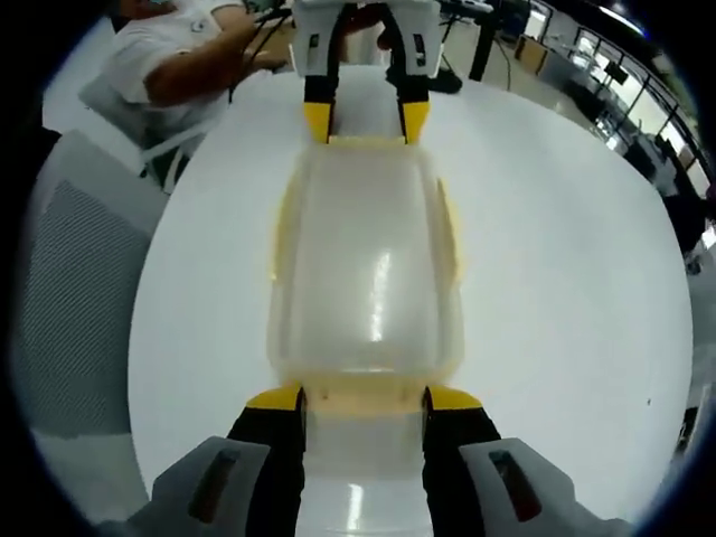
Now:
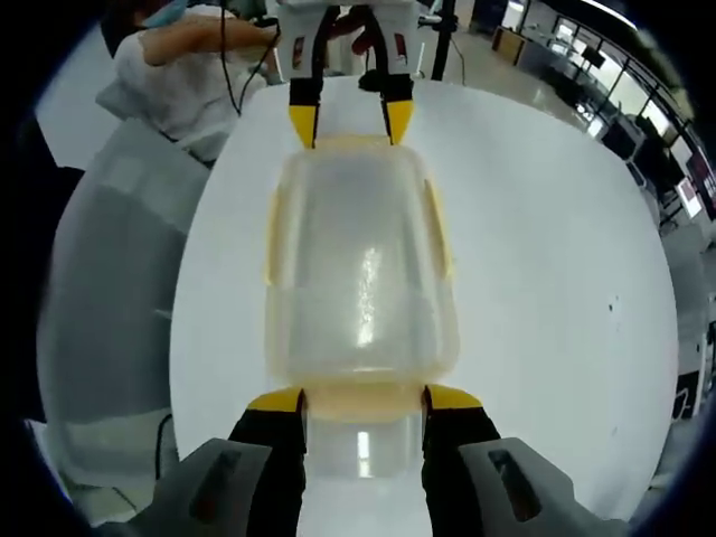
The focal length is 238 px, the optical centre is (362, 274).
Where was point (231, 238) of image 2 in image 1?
[180, 335]
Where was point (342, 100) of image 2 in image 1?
[358, 98]
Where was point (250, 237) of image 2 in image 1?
[204, 342]
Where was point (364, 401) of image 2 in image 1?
moved
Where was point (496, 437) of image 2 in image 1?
on the gripper
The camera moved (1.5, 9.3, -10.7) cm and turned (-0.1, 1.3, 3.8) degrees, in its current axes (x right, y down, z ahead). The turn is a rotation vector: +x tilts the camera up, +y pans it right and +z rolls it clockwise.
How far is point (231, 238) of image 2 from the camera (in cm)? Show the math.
In image 1: (180, 335)
Lens distortion: too large to triangulate
Estimated depth: about 23.7 cm
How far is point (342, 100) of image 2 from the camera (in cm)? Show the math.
In image 1: (358, 98)
Lens distortion: too large to triangulate
Estimated depth: about 32.4 cm
